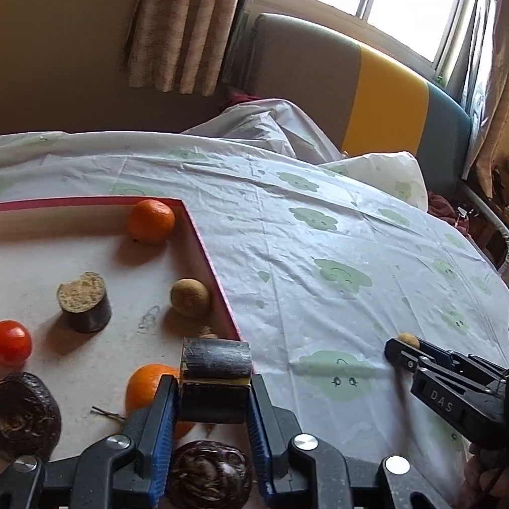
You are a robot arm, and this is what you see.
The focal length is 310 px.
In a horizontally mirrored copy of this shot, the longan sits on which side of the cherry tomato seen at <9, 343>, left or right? left
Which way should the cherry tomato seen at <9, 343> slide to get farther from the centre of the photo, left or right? left
